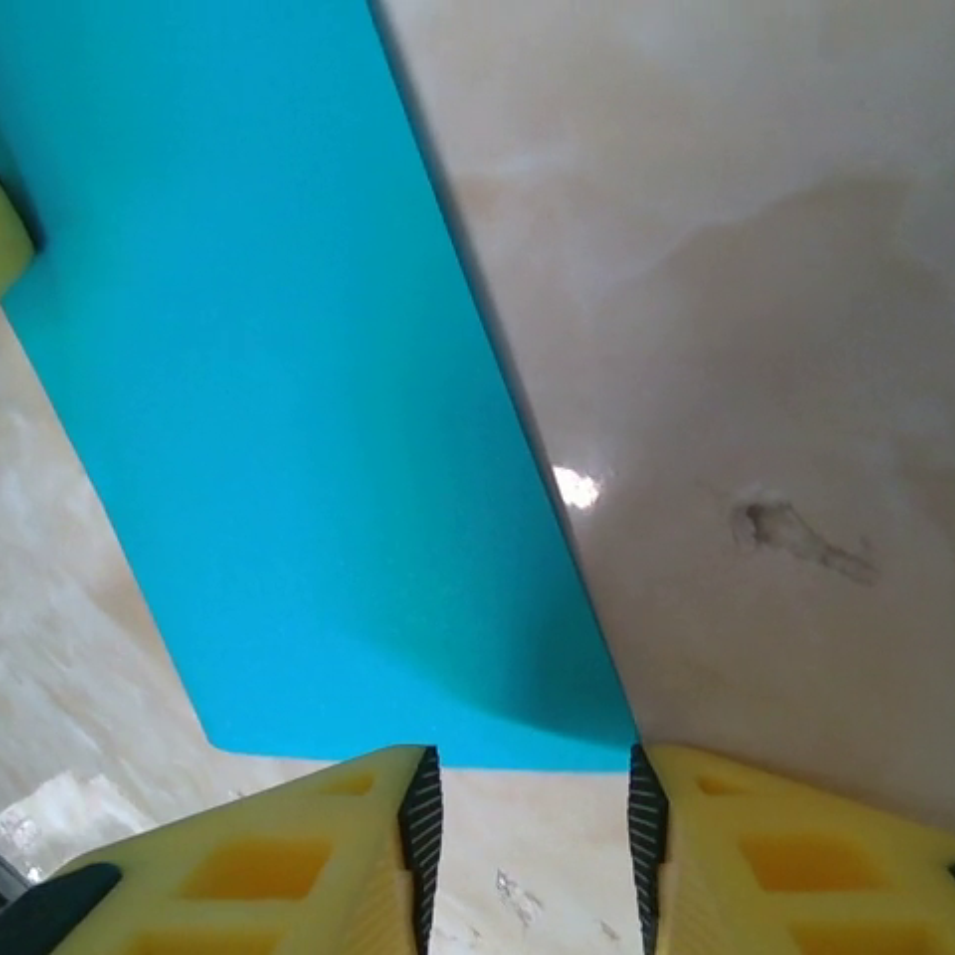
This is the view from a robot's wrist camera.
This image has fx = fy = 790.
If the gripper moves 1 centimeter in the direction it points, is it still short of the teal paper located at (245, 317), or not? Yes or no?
yes
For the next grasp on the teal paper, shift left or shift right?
left
